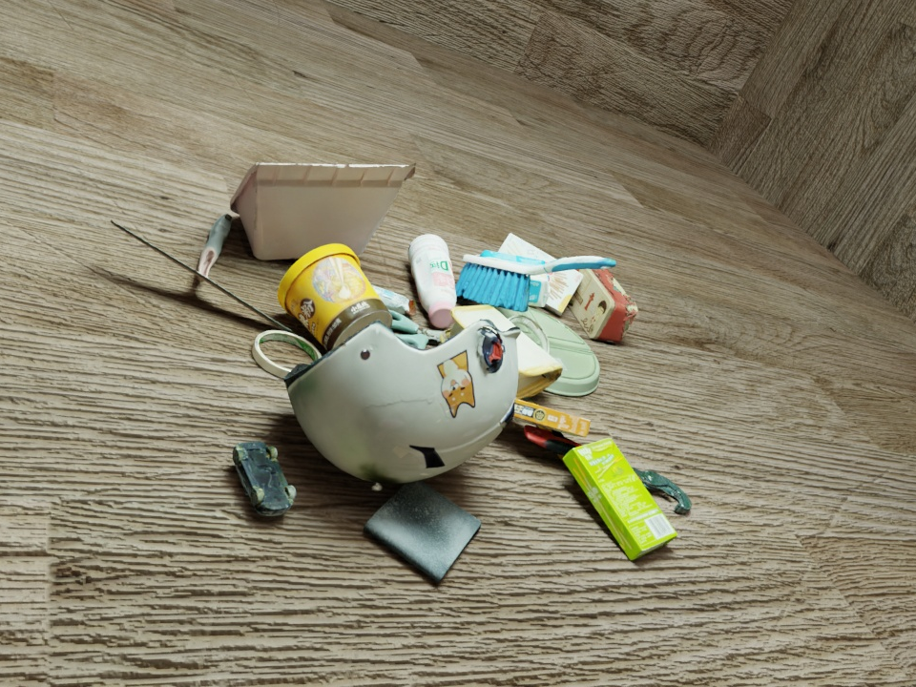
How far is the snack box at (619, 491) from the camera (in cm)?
112.0
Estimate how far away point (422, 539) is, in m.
0.928
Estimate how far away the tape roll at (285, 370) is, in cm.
108.3
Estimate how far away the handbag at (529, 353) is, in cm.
129.1
